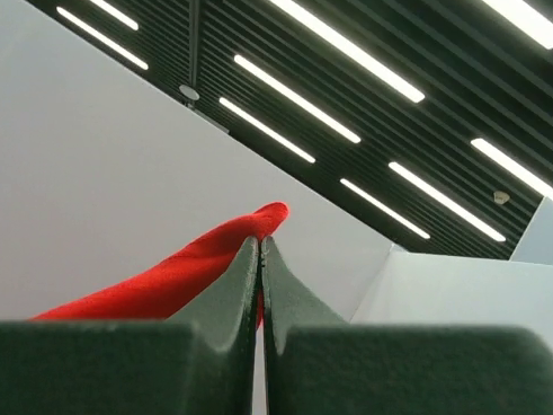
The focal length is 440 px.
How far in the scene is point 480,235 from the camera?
3619mm

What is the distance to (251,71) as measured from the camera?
127.39 inches

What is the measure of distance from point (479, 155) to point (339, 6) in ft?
4.069

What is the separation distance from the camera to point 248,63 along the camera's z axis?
3.147 m

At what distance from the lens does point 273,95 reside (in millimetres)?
3460

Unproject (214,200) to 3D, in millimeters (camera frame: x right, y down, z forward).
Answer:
(-118, -14, 836)

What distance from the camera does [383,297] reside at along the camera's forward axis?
2.601ft

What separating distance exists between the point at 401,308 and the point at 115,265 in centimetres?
50.3

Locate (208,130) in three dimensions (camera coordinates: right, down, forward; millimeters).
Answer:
(-130, -148, 839)

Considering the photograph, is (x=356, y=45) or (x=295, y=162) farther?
(x=295, y=162)

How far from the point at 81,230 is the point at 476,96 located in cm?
210.5

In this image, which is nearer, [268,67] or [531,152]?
[531,152]

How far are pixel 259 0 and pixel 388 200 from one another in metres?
2.146

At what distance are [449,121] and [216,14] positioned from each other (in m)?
1.610

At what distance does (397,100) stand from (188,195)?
2.099 m

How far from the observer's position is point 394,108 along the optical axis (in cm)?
272.1

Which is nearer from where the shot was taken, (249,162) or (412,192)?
(249,162)

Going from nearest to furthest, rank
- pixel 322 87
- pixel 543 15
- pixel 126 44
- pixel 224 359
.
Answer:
pixel 224 359, pixel 543 15, pixel 322 87, pixel 126 44

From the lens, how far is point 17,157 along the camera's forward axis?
782 mm

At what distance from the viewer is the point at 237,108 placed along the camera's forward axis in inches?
153.11

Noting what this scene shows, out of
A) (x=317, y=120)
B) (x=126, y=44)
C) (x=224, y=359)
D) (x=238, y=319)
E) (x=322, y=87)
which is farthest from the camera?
(x=126, y=44)

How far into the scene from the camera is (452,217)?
11.921 feet

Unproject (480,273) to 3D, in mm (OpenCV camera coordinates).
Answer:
(262, 84, 579)
